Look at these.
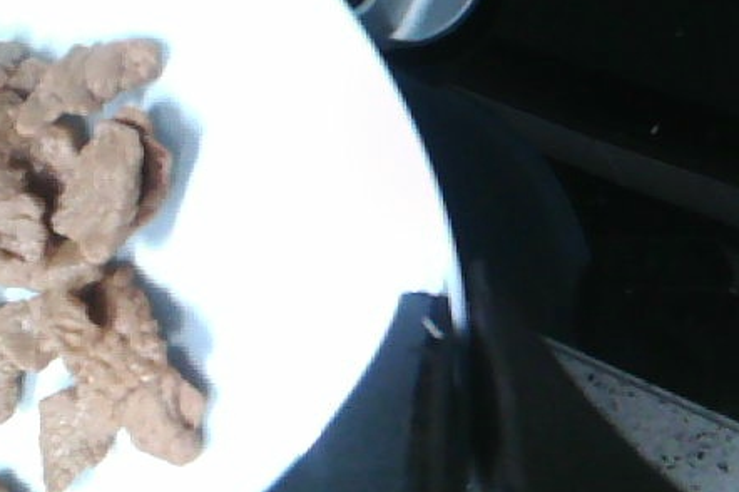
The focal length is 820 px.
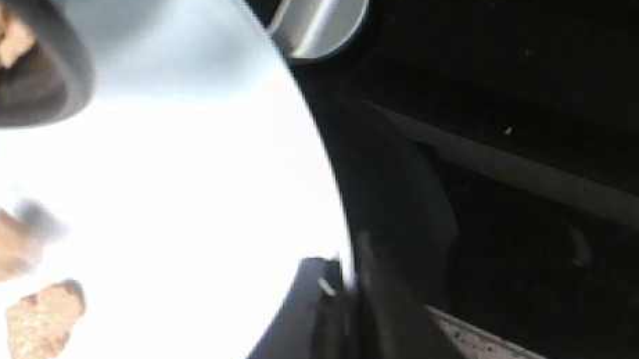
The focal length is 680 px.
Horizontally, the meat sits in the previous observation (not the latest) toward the left.
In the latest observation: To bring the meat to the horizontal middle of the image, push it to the right.
